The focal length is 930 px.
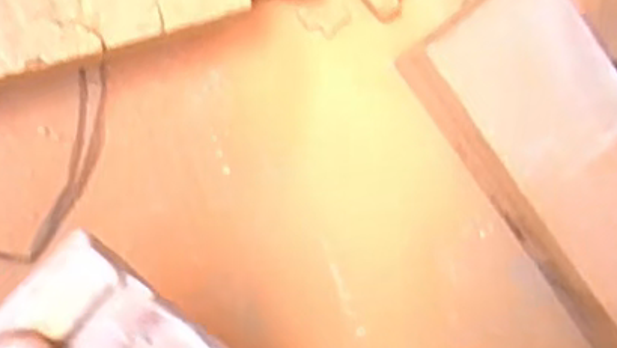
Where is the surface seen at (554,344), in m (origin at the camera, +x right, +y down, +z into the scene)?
(0.105, 0.074, 0.424)

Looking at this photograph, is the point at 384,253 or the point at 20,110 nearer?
the point at 20,110

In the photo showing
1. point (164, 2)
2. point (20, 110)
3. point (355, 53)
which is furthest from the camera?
point (355, 53)

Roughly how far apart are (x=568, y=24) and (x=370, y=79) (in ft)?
0.26

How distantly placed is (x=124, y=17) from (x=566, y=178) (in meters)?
0.18

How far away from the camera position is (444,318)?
0.41 m

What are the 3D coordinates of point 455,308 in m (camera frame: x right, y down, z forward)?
(0.062, 0.057, 0.414)

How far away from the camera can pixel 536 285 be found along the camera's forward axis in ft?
1.38

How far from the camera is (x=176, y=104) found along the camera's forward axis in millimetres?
376

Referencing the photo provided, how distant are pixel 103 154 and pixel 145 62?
41mm

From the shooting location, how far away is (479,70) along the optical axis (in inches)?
14.67

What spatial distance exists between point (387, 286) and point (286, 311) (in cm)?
4.5

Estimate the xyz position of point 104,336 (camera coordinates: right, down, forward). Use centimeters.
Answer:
(-4.5, 3.6, 20.2)

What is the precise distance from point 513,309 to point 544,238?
0.140ft

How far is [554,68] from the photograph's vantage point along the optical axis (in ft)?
1.25

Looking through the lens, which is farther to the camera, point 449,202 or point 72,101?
point 449,202

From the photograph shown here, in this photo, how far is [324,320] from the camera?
1.303 feet

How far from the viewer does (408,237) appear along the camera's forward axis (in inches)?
15.99

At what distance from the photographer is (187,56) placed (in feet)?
1.24

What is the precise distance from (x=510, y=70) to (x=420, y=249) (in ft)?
0.28

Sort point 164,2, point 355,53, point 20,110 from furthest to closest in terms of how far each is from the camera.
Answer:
point 355,53
point 20,110
point 164,2

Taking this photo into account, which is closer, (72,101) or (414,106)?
(72,101)

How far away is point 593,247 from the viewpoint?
15.25 inches
